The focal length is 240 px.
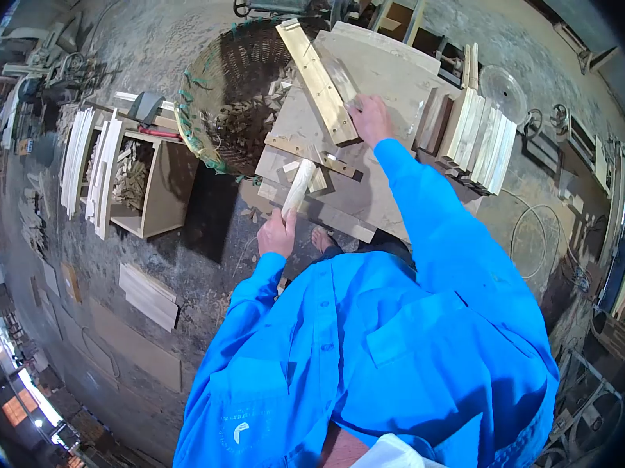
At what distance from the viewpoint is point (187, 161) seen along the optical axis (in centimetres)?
129.8

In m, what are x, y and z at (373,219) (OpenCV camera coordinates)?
(0.158, -0.038, 0.614)

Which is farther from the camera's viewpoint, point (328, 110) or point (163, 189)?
point (163, 189)

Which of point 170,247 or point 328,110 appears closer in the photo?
point 328,110

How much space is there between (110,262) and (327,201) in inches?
93.01

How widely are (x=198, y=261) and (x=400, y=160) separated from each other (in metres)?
1.58

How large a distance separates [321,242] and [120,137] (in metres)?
1.37

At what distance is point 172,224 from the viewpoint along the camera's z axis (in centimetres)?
145.6

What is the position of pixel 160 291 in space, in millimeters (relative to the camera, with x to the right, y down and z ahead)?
(-1294, 493, 1718)

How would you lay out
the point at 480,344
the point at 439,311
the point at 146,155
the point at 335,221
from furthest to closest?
the point at 146,155, the point at 335,221, the point at 439,311, the point at 480,344

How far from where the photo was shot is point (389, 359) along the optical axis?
210 mm

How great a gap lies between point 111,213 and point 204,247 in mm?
733

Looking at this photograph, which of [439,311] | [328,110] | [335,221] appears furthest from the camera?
[335,221]

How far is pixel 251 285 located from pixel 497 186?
0.66 meters

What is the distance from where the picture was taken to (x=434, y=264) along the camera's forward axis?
12.63 inches

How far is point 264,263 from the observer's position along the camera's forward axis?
553 millimetres

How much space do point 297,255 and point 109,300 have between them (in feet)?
7.10

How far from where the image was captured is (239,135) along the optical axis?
1.27 metres

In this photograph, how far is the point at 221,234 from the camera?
155.1 cm

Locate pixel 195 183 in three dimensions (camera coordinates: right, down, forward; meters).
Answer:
(-0.759, -0.333, 1.421)

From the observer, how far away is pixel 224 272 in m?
1.59

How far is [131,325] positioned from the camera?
1876mm

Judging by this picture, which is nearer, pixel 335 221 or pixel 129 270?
pixel 335 221
